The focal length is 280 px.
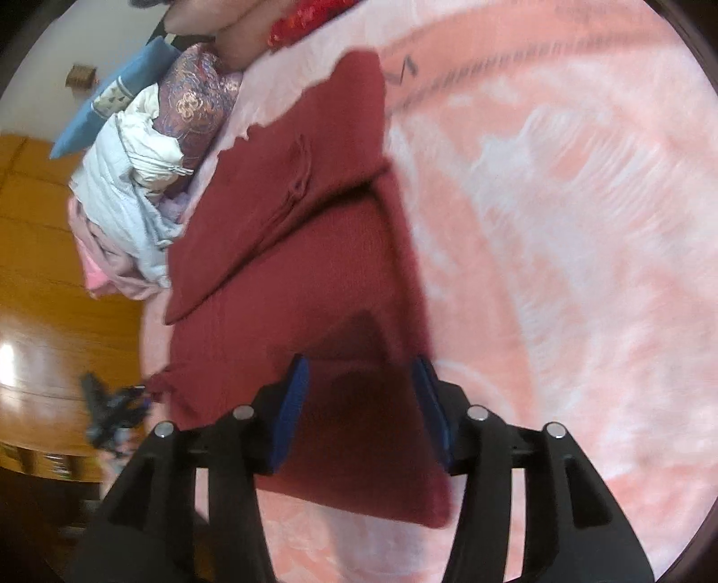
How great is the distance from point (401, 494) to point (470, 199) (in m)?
0.175

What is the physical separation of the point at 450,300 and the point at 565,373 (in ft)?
0.237

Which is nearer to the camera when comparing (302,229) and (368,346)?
(368,346)

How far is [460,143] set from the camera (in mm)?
149

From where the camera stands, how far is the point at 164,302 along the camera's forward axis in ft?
1.788

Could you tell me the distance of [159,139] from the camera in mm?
371

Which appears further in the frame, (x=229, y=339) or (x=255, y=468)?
(x=229, y=339)

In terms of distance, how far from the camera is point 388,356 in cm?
15.1

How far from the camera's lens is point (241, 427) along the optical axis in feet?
0.228

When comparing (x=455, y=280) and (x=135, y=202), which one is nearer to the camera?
(x=455, y=280)

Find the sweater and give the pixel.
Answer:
(313, 250)

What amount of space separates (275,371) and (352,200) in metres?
0.149

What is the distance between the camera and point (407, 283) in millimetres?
146

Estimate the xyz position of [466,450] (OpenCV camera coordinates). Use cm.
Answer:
(3.0, 4.4, 6.5)

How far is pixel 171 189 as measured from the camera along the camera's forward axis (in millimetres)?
501

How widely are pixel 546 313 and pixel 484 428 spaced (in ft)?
0.238

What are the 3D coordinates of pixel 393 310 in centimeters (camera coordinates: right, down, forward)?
(1.8, 0.9, 15.2)

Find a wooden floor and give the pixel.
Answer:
(40, 287)

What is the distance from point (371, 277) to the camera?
6.51 inches
